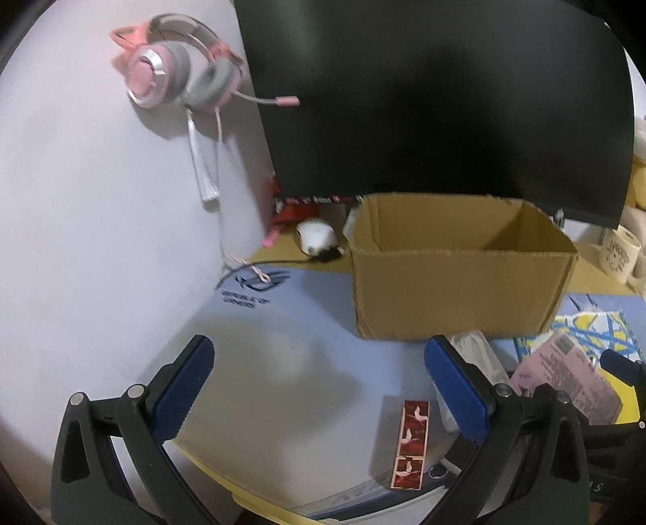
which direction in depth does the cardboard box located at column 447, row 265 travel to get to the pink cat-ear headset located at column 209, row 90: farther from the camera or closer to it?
farther

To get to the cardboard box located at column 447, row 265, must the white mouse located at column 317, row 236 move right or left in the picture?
right

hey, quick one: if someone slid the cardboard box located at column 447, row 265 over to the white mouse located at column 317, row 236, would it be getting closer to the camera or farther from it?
farther

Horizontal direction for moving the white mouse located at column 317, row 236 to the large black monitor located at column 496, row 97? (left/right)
right

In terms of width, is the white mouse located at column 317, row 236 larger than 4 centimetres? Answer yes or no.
yes

